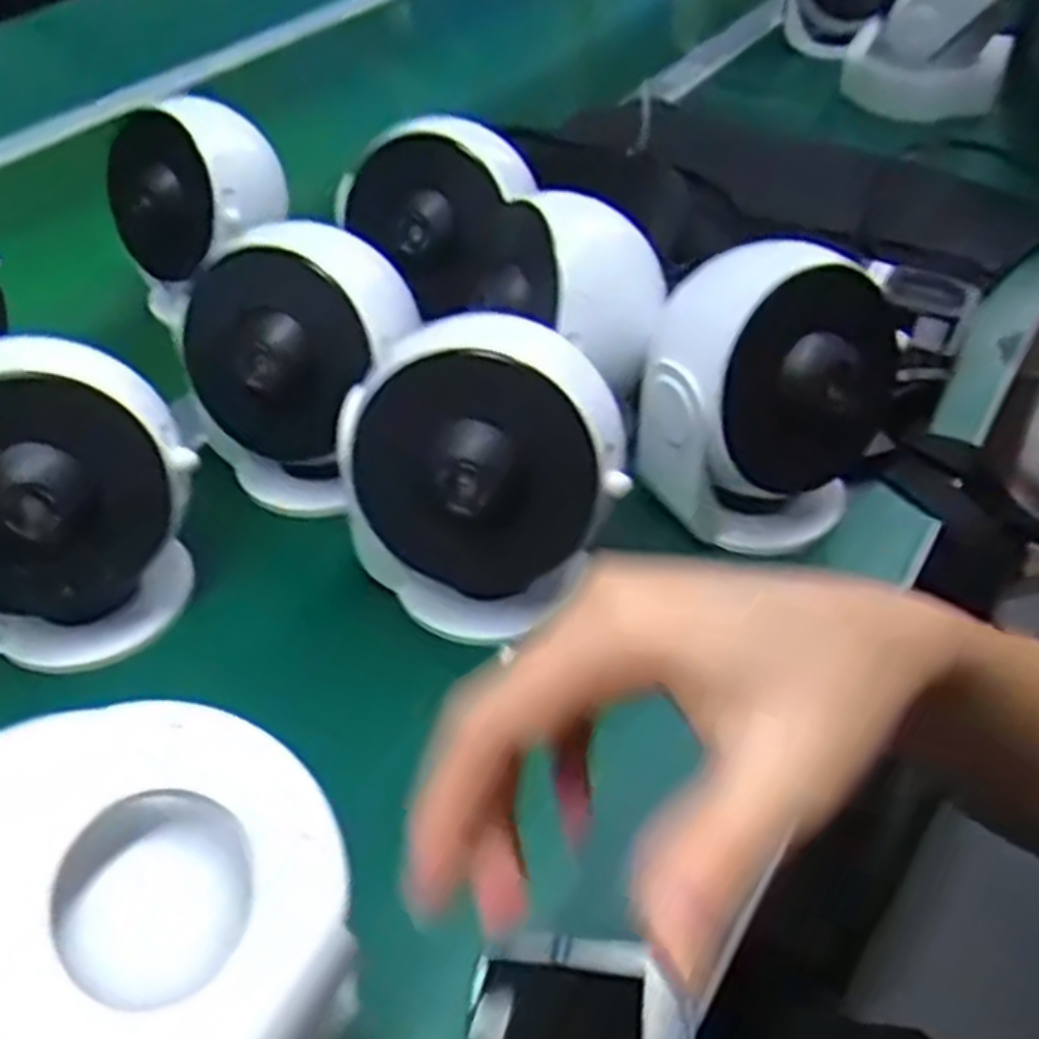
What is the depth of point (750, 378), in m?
0.397
